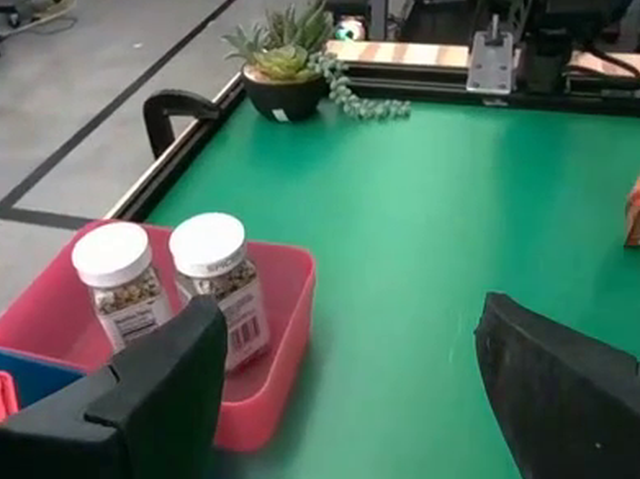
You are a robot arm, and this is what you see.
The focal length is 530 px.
1. camera frame is x right, y up, z backward. where is the lid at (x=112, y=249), in inches?
(-4.6, -0.5, -13.0)
